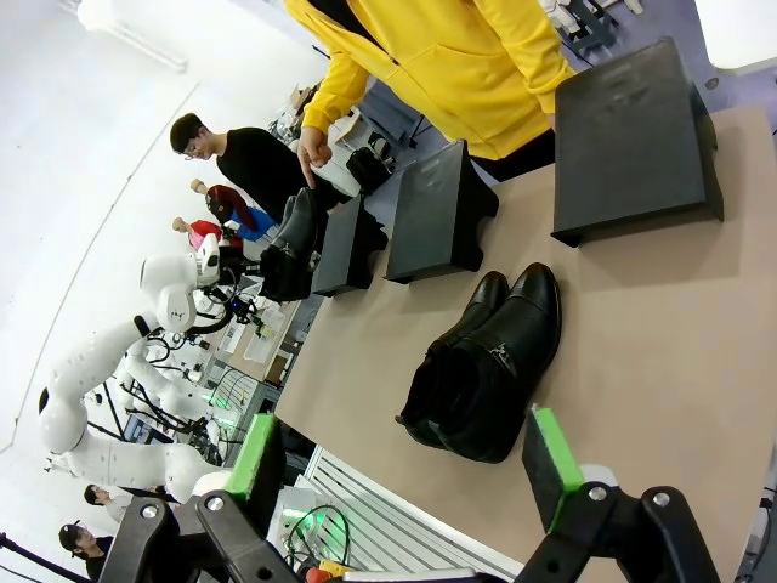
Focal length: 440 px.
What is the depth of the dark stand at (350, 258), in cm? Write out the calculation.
Real span: about 22.2 cm
Endpoints: (342, 291), (364, 208)
Apparent span = sqrt((364 - 342)^2 + (291 - 208)^2) = 86 px
Distance = focal length * real span / apparent span = 440 * 22.2 / 86 = 113.6 cm
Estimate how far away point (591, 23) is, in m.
1.902
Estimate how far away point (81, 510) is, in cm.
369.2
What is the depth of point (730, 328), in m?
0.337
